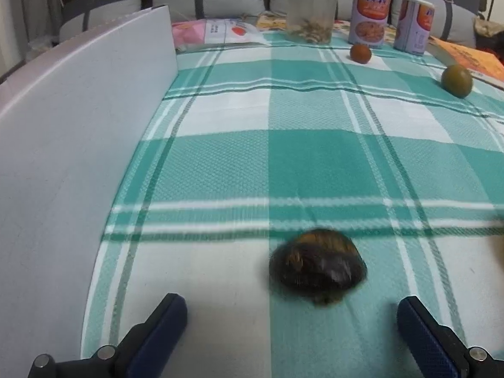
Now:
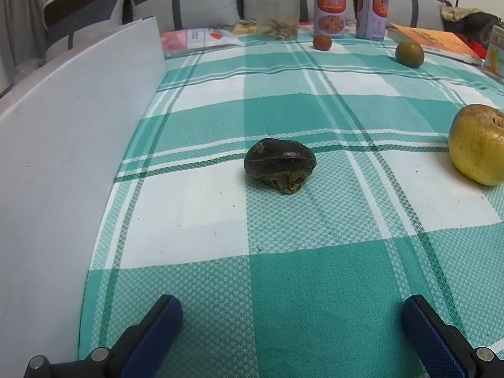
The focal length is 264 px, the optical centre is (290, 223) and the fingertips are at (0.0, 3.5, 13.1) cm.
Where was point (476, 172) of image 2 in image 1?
out of view
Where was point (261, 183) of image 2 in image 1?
[290, 287]
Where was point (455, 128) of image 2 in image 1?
out of view
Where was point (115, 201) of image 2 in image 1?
[102, 273]
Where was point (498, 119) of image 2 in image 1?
out of view
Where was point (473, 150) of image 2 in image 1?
out of view
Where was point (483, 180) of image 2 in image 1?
out of view
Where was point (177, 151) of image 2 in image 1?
[180, 206]
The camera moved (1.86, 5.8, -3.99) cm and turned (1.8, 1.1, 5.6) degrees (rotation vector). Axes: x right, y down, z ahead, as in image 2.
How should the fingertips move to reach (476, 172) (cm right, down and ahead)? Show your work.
Same point in image 1: out of view, so can't triangulate
Estimated depth ≈ 14.9 cm
Right of the camera ≈ 13.1 cm
Down from the camera ≈ -3.6 cm
Offset = (right, down, depth) - fingertips = (13.1, -3.6, 14.9) - (0.0, 3.5, 13.1) = (13.1, -7.1, 1.8) cm
Between the fingers? no
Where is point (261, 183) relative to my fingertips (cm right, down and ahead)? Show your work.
Same point in image 1: (290, 287)
Lens distortion: small
Corrected for the turn = (290, 287) rotated by (-1.8, -1.1, -5.6) degrees = (292, 296)
Disparity in y = 296 - 183 = 113 px
Pixels from centre = 296 - 223 = 73 px
Depth = (focal length · move down - pixels from centre · move ahead) / disparity = (264 · 5.8 - 73 · (-3.99)) / 113 = (1531.2 - (-291.27)) / 113 = 1822.47 / 113 = 16.1 cm
Right of the camera = (x - centre x) · depth / focal length = (261 - 290) · 16.1 / 264 = -1.8 cm
Down from the camera = (y - centre y) · depth / focal length = (183 - 223) · 16.1 / 264 = -2.4 cm
Offset = (right, down, depth) - fingertips = (-1.8, -2.4, 16.1) - (0.0, 3.5, 13.1) = (-1.8, -5.9, 3.0) cm
Between the fingers? no
